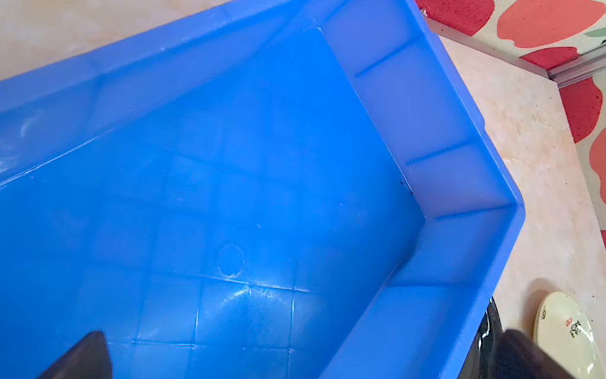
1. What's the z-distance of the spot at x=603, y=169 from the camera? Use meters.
0.720
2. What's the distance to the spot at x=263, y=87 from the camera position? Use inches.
12.7
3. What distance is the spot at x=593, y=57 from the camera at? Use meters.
0.702
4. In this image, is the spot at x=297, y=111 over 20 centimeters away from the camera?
Yep.
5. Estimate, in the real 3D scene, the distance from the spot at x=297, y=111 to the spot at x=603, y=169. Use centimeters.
67.1
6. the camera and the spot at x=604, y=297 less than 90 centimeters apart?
Yep.
